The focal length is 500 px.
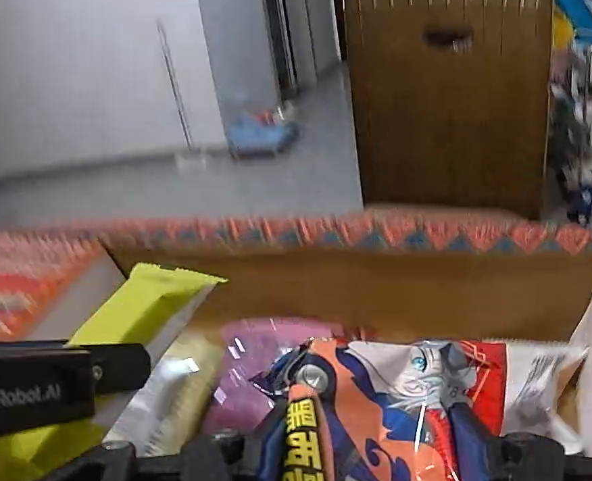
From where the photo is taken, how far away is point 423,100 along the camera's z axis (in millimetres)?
890

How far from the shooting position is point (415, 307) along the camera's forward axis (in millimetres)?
272

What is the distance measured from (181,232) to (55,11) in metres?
2.999

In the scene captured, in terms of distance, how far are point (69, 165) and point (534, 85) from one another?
310.1 centimetres

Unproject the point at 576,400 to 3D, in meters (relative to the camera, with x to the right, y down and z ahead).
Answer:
(0.142, 0.081, 0.220)

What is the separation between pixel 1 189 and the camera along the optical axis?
10.996 feet

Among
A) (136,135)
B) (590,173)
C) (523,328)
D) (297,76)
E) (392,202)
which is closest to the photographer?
(523,328)

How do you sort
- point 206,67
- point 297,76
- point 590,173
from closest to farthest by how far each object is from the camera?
point 590,173
point 206,67
point 297,76

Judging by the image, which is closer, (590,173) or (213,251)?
(213,251)

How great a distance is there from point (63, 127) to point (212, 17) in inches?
50.01

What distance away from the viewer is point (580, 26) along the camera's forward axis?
1779 millimetres

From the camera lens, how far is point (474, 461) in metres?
0.093

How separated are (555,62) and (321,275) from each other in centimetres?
201.7

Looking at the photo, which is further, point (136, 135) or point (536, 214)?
point (136, 135)

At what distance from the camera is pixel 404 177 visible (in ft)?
3.169

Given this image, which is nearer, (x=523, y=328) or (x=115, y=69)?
(x=523, y=328)

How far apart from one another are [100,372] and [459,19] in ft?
2.914

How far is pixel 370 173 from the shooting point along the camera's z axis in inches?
38.88

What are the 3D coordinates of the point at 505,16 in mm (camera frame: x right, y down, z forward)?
(360, -417, 790)

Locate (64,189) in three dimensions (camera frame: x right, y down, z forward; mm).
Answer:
(-1471, -348, 2943)

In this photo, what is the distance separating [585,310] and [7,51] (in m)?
3.629

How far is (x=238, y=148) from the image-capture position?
8.840 feet

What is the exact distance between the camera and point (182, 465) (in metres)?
0.084
